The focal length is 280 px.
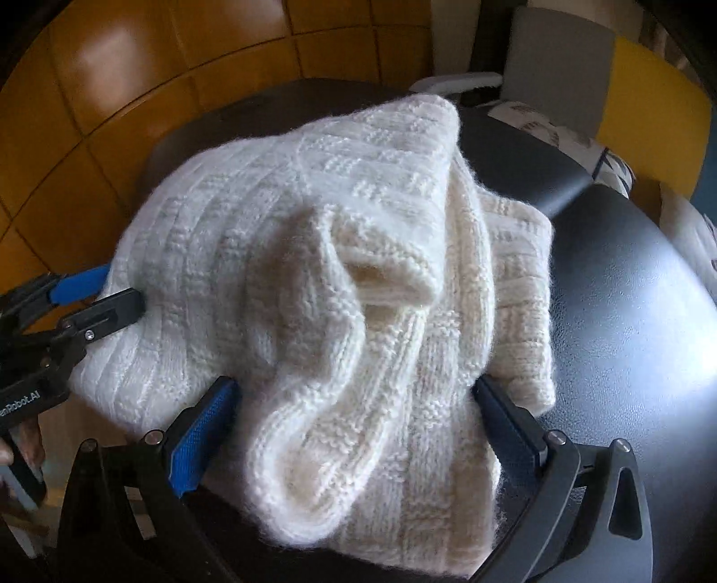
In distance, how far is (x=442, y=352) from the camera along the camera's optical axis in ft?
0.36

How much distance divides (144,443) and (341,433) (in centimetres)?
7.0

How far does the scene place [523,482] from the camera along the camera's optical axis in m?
0.06

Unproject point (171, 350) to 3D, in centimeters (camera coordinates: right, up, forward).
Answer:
(-9.5, -2.6, 11.9)

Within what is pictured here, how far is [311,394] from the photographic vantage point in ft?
0.29

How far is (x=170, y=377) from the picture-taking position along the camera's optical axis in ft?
0.37

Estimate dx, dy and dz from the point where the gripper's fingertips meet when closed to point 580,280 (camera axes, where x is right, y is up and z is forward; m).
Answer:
(0.174, 0.052, 0.029)

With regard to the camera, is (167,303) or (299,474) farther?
(167,303)

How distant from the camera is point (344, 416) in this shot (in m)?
0.09

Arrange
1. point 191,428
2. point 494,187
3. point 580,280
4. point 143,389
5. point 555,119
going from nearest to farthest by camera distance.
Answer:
point 191,428
point 143,389
point 580,280
point 494,187
point 555,119

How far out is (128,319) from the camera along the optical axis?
117 mm

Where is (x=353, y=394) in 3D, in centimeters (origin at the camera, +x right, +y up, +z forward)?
(0.0, -3.4, 9.6)

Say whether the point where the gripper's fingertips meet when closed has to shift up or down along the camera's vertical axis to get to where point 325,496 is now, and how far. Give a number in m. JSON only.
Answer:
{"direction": "down", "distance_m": 0.034}

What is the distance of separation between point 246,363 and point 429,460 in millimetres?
88

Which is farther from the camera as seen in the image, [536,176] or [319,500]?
[536,176]

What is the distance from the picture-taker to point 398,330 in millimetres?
102

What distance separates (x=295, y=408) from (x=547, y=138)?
2.498 ft

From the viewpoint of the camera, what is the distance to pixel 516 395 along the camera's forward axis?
10.1 cm

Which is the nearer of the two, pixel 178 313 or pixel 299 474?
pixel 299 474

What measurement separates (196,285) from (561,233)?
0.27m

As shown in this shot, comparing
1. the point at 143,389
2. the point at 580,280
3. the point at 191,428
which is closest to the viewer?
the point at 191,428

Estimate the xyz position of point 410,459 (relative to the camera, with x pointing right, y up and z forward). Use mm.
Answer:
(23, -64, 96)

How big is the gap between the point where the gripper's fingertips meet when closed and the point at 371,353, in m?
0.03

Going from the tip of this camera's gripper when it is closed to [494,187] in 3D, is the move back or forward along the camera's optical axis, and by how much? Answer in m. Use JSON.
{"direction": "forward", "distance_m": 0.096}

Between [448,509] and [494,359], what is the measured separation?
7.0 centimetres

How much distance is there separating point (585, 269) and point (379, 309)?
18.8 centimetres

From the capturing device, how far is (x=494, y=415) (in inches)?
3.58
